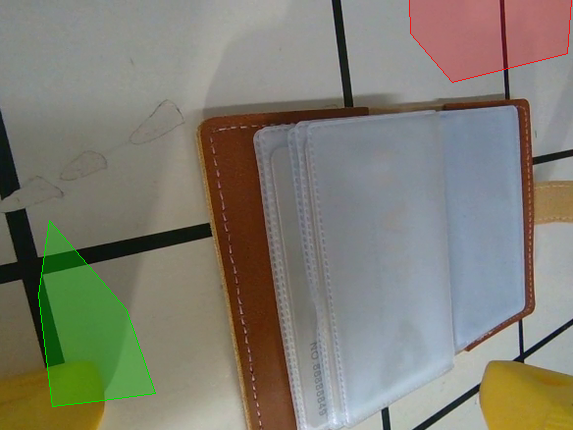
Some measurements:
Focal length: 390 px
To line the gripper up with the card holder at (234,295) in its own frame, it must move 1.0 cm up.
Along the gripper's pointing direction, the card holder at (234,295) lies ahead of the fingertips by 2.1 cm.
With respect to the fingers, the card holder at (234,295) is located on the left.
